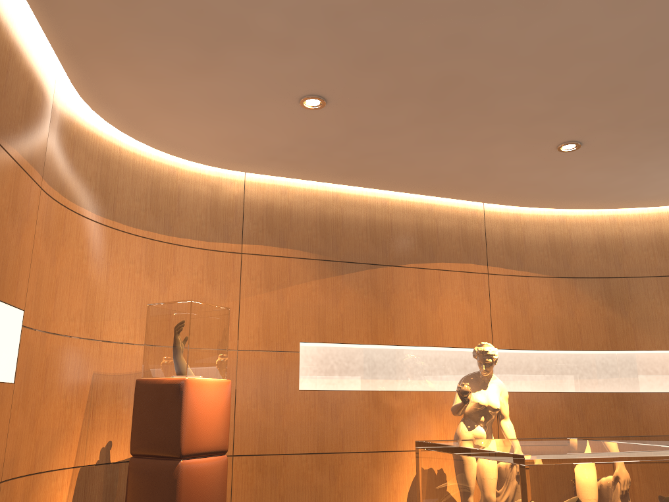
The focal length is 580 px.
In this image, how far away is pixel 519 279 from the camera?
595 cm

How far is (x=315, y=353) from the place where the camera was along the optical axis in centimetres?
508

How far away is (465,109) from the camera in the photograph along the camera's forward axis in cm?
403

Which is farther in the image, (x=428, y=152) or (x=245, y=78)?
(x=428, y=152)

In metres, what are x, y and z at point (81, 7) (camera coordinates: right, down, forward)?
(-1.30, -1.25, 3.00)

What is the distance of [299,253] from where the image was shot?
5.25 meters

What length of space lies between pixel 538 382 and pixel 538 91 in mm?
3093

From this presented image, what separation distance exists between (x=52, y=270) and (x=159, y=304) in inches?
27.5

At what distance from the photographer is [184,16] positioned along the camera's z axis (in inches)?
121

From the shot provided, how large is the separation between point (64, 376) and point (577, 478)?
3308 mm

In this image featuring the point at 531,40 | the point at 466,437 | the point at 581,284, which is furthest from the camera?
the point at 581,284

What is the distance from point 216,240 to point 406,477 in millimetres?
2632

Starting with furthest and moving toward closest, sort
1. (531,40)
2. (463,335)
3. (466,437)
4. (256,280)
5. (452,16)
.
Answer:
1. (463,335)
2. (256,280)
3. (466,437)
4. (531,40)
5. (452,16)

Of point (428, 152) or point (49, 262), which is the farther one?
point (428, 152)

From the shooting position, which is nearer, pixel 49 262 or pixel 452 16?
pixel 452 16

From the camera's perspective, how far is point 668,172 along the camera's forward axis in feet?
16.9

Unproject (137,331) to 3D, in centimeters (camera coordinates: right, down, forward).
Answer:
(-149, 61, 441)

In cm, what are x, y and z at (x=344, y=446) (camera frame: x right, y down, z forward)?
(8, 166, 497)

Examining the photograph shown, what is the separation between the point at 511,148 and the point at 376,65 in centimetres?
165

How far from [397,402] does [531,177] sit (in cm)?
235

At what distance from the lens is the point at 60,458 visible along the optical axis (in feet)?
12.2

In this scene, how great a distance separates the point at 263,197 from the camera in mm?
5259

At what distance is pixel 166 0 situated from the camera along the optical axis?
2.95m
